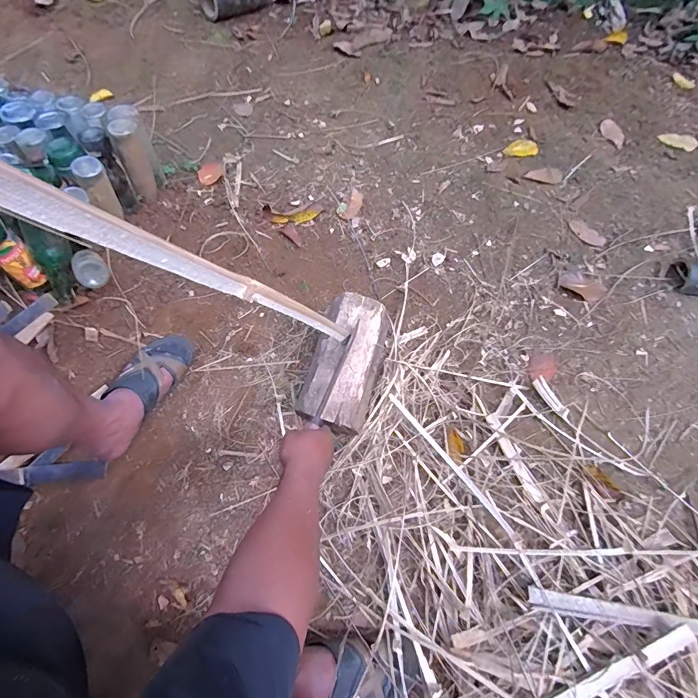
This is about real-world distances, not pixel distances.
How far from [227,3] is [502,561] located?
190.8cm

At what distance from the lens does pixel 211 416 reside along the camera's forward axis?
80.2 cm

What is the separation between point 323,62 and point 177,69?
0.486 meters

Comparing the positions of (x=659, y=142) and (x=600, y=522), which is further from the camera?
(x=659, y=142)

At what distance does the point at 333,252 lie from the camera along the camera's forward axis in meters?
0.998

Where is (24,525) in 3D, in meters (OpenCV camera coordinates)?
(-0.589, 0.322, 0.691)

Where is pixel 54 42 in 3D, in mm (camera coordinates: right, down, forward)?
(-967, -1002, 1295)

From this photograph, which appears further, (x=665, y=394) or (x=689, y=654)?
(x=665, y=394)

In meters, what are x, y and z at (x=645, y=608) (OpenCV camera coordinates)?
(0.520, 0.458, 0.680)

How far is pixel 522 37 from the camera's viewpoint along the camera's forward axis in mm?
1539

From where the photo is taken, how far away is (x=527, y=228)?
42.24 inches

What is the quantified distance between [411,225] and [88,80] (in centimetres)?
113.4

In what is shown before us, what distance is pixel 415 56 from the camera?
4.735 ft

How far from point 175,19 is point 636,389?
1874mm

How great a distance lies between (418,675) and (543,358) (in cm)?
67.2

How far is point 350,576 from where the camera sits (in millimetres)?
707

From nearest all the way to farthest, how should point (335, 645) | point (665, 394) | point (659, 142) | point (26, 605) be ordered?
1. point (26, 605)
2. point (335, 645)
3. point (665, 394)
4. point (659, 142)

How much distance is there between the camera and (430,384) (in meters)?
0.843

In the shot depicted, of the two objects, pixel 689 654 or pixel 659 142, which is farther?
pixel 659 142

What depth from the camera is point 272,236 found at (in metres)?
0.999

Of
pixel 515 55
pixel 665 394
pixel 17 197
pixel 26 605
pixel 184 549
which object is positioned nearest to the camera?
pixel 17 197

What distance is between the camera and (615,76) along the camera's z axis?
4.610 ft

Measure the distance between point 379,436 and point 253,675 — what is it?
54.2 centimetres
